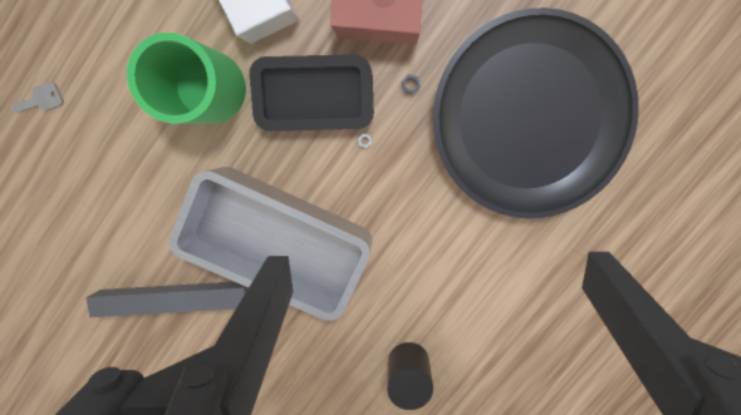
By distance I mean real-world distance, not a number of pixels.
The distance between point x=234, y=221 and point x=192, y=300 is 2.8 inches.
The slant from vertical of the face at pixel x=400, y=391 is 90°.
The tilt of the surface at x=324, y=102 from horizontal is 0°.
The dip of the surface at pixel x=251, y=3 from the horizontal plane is 0°.
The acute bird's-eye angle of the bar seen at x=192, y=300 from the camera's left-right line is 4°.
